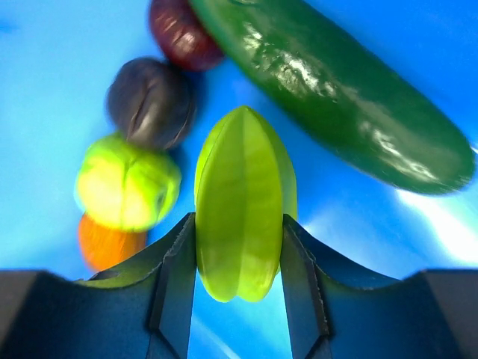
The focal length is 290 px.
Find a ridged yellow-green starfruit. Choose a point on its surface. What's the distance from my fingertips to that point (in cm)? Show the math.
Where the fingertips would meet: at (238, 221), depth ≈ 14.9 cm
Ridged yellow-green starfruit: at (243, 187), depth ≈ 12.4 cm
Ahead = object depth - fingertip depth = 12.4 - 14.9 = -2.5 cm
Right of the fingertips ≈ 0.2 cm
Down from the fingertips ≈ -1.7 cm
Straight-line distance = sqrt(ahead^2 + right^2 + down^2) = sqrt((-2.5)^2 + 0.2^2 + (-1.7)^2) = 3.0 cm
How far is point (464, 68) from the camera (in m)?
0.14
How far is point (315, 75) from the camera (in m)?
0.13
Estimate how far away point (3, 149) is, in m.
0.30
